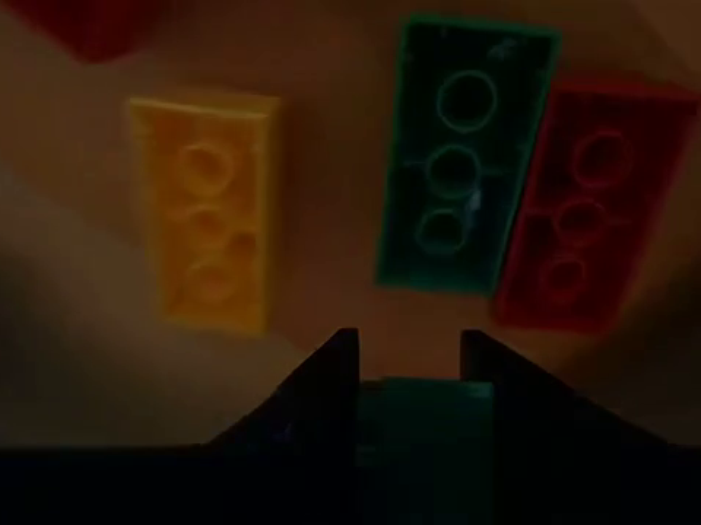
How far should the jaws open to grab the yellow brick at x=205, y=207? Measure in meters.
0.033m.
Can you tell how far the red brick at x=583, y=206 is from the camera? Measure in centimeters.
11.4cm.
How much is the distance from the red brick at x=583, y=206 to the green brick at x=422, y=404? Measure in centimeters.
6.6cm.
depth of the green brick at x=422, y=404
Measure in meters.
0.080m.
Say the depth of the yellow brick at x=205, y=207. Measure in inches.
4.8in.
